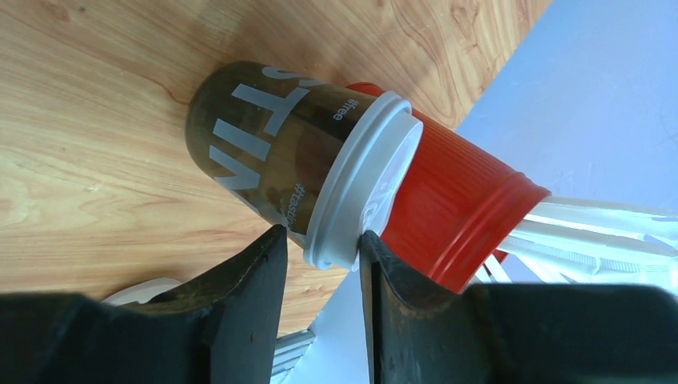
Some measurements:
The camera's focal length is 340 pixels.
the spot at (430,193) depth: 20.3 centimetres.
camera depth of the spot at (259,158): 15.0 centimetres.
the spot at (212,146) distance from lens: 17.0 centimetres.
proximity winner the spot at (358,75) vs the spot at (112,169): The spot at (112,169).
